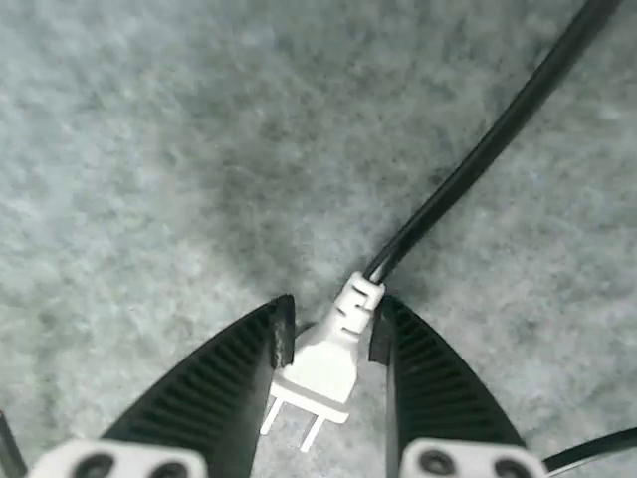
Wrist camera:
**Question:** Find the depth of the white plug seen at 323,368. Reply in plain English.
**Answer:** About 4.6in from the camera.

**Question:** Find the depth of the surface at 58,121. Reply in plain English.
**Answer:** About 4.5in from the camera.

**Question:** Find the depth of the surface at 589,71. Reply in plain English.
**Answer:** About 3.8in from the camera.

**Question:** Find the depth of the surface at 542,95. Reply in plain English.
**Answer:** About 3.8in from the camera.

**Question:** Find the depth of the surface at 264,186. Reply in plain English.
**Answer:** About 4.5in from the camera.

